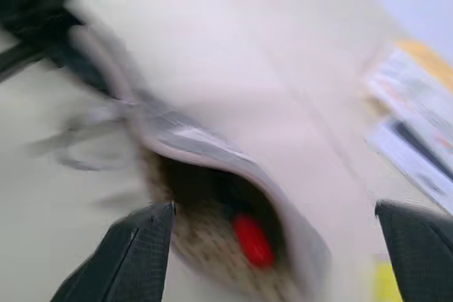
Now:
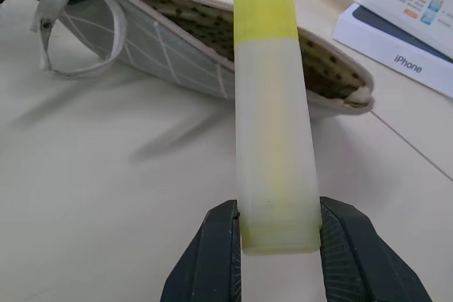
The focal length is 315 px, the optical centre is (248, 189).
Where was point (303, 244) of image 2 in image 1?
out of view
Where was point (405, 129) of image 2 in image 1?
hidden
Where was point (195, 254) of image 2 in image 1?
on the gripper
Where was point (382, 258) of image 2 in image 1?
on the gripper
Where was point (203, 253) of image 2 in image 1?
on the gripper
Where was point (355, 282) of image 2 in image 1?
on the gripper
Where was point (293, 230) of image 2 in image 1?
out of view
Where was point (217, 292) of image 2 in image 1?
on the gripper
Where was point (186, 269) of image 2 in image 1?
on the gripper
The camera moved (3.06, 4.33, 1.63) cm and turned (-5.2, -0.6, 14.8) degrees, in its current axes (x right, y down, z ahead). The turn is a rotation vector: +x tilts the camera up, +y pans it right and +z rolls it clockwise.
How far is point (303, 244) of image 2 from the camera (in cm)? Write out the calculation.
Match in image 1: out of view, so can't triangulate
Estimated depth ≈ 8.5 cm
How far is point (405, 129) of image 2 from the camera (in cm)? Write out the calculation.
Match in image 1: hidden, so can't triangulate
Estimated depth ≈ 28.2 cm
